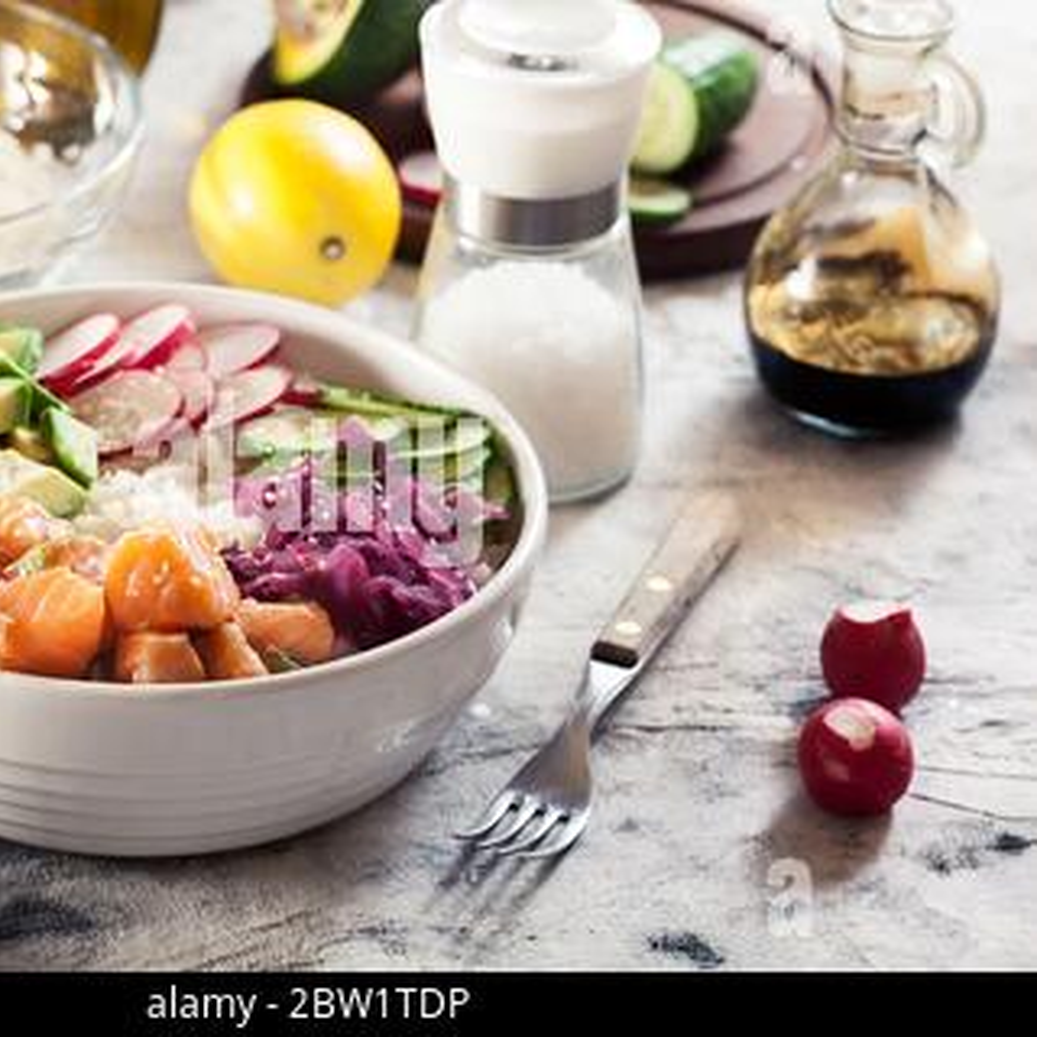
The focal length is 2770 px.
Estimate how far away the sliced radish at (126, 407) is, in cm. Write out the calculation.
Opposite edges: (93, 430), (177, 385)
Physical size ≈ 2.7 cm
Apparent size = √((177 − 93)² + (430 − 385)²) = 95 px
Depth = focal length × physical size / apparent size = 2770 × 2.7 / 95 = 78.7 cm
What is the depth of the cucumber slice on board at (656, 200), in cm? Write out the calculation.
Opposite edges: (627, 200), (693, 200)
Physical size ≈ 2.3 cm
Apparent size = 693 − 627 = 66 px
Depth = focal length × physical size / apparent size = 2770 × 2.3 / 66 = 96.5 cm
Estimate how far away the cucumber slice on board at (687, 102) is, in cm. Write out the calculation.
Opposite edges: (710, 29), (676, 172)
Physical size ≈ 5.2 cm
Apparent size = √((710 − 676)² + (172 − 29)²) = 147 px
Depth = focal length × physical size / apparent size = 2770 × 5.2 / 147 = 98.0 cm
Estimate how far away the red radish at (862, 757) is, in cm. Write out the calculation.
Opposite edges: (855, 697), (855, 818)
Physical size ≈ 3.1 cm
Apparent size = 818 − 697 = 121 px
Depth = focal length × physical size / apparent size = 2770 × 3.1 / 121 = 71.0 cm
